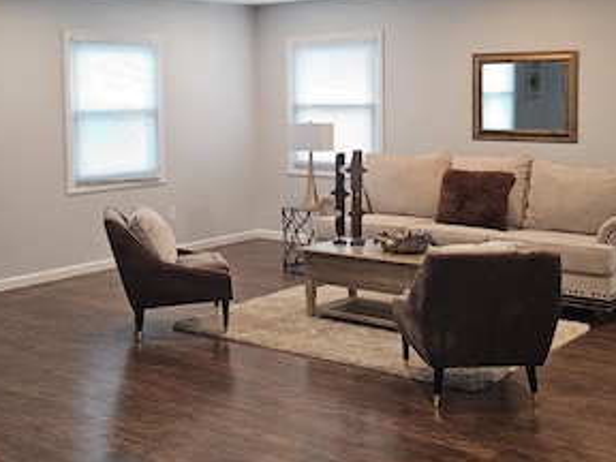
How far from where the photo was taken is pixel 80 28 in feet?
24.3

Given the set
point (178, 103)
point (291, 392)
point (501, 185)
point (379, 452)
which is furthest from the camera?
point (178, 103)

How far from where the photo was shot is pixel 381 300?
6722mm

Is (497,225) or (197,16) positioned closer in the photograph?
(497,225)

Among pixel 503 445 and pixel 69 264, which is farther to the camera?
pixel 69 264

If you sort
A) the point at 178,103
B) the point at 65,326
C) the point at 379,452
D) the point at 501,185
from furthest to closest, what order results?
1. the point at 178,103
2. the point at 501,185
3. the point at 65,326
4. the point at 379,452

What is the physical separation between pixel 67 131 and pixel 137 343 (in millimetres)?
2567

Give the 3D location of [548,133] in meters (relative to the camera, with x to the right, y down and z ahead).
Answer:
(1.91, -0.79, 7.51)

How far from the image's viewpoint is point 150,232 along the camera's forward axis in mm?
5494

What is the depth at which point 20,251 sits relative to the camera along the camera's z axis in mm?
7142

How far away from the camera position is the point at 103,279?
7.43 m

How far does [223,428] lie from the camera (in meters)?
4.23

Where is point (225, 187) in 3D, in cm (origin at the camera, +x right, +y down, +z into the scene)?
(-83, -44, 908)

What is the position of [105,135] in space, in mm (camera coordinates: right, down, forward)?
(-1758, -823, 7770)

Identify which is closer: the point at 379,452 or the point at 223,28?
the point at 379,452

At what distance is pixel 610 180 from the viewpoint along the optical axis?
22.0 ft

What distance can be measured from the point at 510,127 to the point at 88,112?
3.52 metres

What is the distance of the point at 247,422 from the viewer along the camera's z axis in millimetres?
4310

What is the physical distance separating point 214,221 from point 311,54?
6.22 feet

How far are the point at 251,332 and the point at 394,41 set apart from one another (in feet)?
11.7

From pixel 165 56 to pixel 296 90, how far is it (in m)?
1.46

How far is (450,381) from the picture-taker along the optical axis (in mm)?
4921

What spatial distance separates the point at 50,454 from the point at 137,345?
1642 millimetres
